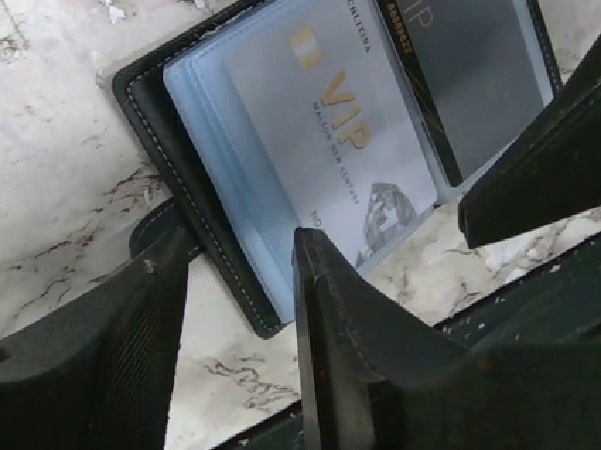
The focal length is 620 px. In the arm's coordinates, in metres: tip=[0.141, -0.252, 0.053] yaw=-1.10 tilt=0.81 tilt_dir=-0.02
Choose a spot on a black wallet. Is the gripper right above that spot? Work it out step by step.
Black wallet: at (191, 210)
Going straight down, the gripper lands at: (184, 204)
Error right in the image ~ 0.003 m
Error up in the image ~ -0.001 m
Image right, in the arm's axes = (cos(yaw), sin(yaw)) = (cos(-1.10), sin(-1.10)) = (0.454, -0.891)
Image up, in the arm's axes = (-sin(yaw), cos(yaw)) = (0.891, 0.454)
Move = error right * image right + error up * image up = 0.003 * (0.454, -0.891) + (-0.001) * (0.891, 0.454) = (0.000, -0.003) m
Goal = tip + move = (0.141, -0.252) + (0.000, -0.003) = (0.141, -0.255) m
Length of the move = sqrt(0.000**2 + (-0.003)**2) = 0.003 m
Lined up (within 0.02 m)? 0.003 < 0.02, so yes
